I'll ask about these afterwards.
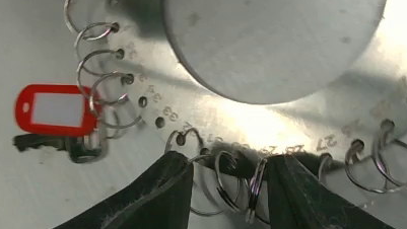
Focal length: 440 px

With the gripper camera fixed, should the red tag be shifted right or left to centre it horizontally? right
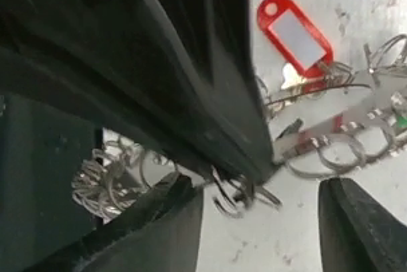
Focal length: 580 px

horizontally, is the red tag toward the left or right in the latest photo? right
